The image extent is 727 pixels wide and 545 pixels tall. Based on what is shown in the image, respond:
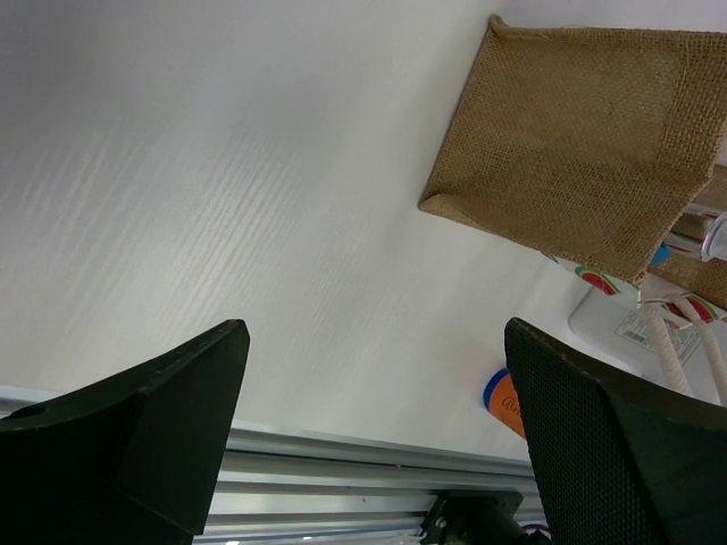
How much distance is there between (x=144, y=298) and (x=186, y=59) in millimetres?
126

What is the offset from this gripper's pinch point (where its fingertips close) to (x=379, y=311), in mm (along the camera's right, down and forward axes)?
(7, 11, 197)

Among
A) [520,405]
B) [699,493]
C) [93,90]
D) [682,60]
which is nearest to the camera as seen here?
[699,493]

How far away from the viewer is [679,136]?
0.735 feet

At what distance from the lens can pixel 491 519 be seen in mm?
535

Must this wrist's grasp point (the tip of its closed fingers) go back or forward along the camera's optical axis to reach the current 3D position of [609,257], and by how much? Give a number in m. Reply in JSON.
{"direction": "forward", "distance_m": 0.075}

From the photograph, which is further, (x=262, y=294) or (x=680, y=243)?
(x=262, y=294)

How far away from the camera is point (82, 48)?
7.41 inches

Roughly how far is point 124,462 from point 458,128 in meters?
0.287

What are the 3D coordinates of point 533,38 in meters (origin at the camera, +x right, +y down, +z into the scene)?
(0.103, -0.148, 0.276)

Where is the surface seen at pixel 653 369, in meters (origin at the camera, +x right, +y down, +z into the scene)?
(0.292, 0.099, 0.451)

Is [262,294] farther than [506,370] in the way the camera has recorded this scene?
No

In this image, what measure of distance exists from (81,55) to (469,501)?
1.891ft

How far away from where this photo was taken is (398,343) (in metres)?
0.372

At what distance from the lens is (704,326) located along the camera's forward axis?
31.6 cm

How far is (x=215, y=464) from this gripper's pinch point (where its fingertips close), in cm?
6.2

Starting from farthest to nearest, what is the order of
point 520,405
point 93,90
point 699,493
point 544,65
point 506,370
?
point 506,370
point 544,65
point 93,90
point 520,405
point 699,493

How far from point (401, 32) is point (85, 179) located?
194mm

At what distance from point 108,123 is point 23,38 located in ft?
0.134

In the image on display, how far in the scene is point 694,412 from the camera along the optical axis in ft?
0.241

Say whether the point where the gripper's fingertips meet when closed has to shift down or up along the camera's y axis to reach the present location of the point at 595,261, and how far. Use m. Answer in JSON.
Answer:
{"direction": "up", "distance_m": 0.025}

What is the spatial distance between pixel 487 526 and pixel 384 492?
174mm

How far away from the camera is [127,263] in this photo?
0.231m

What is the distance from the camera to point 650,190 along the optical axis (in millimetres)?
227

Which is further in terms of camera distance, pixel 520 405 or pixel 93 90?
pixel 93 90

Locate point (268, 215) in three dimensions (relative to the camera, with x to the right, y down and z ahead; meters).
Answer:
(-0.060, -0.035, 0.265)

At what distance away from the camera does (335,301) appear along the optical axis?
31.8 cm
